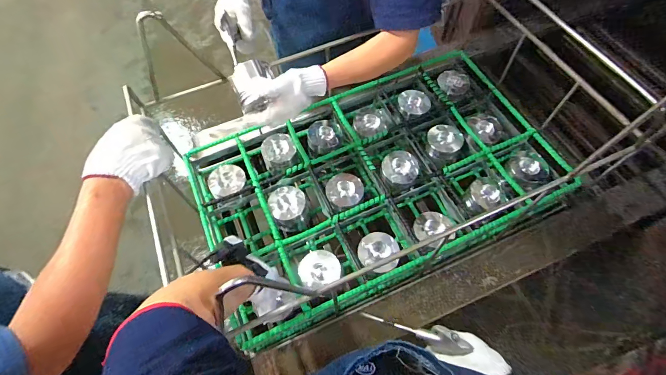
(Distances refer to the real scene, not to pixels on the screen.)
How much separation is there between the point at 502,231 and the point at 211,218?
68.7 cm

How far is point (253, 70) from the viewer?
0.661m

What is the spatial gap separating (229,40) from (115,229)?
0.405m

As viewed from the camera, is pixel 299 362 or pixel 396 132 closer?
pixel 299 362

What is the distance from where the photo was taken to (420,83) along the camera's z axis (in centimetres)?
94.4

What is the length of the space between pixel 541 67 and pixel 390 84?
0.477m

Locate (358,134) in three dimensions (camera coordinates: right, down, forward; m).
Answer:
(0.065, -0.135, 0.865)

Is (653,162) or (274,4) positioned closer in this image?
(274,4)

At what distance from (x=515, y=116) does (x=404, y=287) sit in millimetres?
521

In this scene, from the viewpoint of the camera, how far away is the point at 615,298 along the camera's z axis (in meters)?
0.668

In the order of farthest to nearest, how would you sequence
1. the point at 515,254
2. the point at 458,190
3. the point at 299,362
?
1. the point at 458,190
2. the point at 515,254
3. the point at 299,362

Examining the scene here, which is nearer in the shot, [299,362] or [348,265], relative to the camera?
[299,362]

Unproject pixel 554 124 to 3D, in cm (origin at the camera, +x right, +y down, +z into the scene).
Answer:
(75.2, -21.2, 114.9)

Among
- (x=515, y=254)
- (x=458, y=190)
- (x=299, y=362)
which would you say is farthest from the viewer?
(x=458, y=190)

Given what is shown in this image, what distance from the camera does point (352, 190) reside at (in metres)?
0.788

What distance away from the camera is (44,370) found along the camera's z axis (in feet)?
1.261

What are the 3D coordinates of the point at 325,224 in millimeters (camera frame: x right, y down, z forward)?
(-17, 81, 741)

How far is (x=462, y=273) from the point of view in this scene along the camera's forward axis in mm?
743

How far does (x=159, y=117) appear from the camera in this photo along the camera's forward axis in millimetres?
1849

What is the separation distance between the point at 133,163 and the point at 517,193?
75.6 cm

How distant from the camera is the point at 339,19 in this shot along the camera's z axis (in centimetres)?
74.5

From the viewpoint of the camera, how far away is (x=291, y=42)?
84.6 centimetres

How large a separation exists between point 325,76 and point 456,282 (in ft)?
1.681
